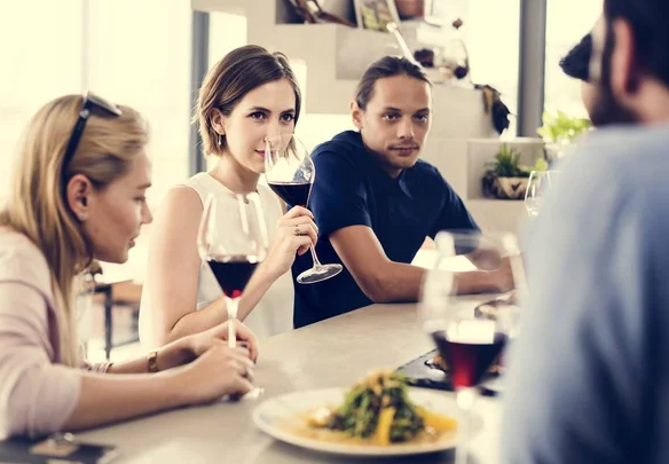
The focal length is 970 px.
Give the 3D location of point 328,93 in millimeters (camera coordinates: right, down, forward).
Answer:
(-30, -660, 4612)

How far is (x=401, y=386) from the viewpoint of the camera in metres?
1.19

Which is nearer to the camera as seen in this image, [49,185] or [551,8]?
[49,185]

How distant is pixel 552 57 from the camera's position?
21.4 ft

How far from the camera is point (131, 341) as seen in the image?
6057 mm

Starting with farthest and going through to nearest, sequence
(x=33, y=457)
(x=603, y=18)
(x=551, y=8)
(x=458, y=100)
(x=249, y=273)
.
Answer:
(x=551, y=8)
(x=458, y=100)
(x=249, y=273)
(x=33, y=457)
(x=603, y=18)

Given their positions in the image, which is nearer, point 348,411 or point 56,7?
point 348,411

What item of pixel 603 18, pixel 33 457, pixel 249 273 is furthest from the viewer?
pixel 249 273

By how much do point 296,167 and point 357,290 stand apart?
68 centimetres

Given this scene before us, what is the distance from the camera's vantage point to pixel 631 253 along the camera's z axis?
0.56 meters

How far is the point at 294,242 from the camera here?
7.05ft

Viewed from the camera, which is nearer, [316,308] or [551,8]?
[316,308]

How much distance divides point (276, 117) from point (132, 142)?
0.98m

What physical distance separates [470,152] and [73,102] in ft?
12.6

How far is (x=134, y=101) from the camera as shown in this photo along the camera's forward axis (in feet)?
19.7

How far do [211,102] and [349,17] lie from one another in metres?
2.62

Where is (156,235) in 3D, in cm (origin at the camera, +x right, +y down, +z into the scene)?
(-41, 1, 221)

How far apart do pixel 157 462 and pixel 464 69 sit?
4.59m

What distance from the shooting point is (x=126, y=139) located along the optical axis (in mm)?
1567

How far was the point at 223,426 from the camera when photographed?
1286 millimetres

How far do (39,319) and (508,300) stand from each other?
2.08 feet

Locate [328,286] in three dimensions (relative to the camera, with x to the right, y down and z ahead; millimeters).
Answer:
(-18, 160, 2824)

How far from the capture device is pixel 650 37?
23.7 inches
